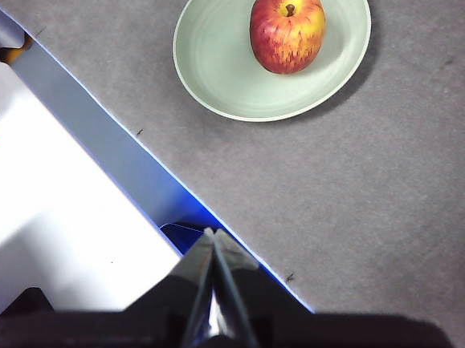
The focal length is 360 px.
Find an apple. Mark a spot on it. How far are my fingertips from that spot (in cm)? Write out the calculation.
Where the fingertips would meet: at (214, 241), depth: about 13.4 cm
Apple: at (287, 26), depth: about 31.4 cm
Ahead = object depth - fingertip depth = 31.4 - 13.4 = 18.0 cm
Right of the fingertips: about 6.3 cm
Down from the fingertips: about -15.2 cm
Straight-line distance = sqrt(ahead^2 + right^2 + down^2) = sqrt(18.0^2 + 6.3^2 + (-15.2)^2) = 24.4 cm
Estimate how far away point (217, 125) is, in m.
0.382
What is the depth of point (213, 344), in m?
0.074
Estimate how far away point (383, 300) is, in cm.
29.9
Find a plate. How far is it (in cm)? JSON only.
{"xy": [219, 70], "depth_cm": 40.0}
